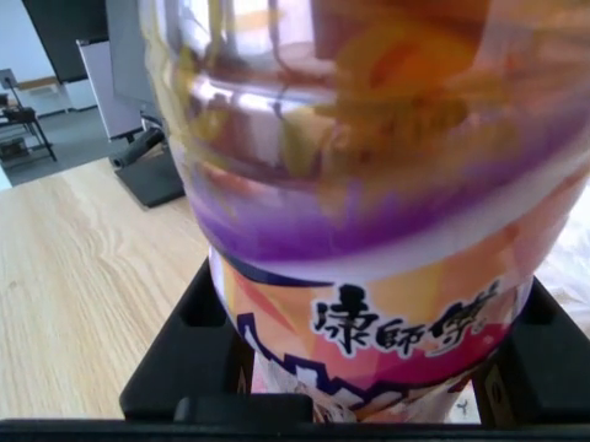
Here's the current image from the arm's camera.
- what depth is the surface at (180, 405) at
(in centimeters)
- Approximately 6.6 cm
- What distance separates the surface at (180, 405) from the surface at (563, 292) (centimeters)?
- Approximately 23.2 cm
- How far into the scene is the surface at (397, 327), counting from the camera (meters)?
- Approximately 0.064 m
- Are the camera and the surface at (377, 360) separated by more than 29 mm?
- Yes
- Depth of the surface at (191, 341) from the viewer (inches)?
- Approximately 3.2 in
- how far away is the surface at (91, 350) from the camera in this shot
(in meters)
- Approximately 0.336 m
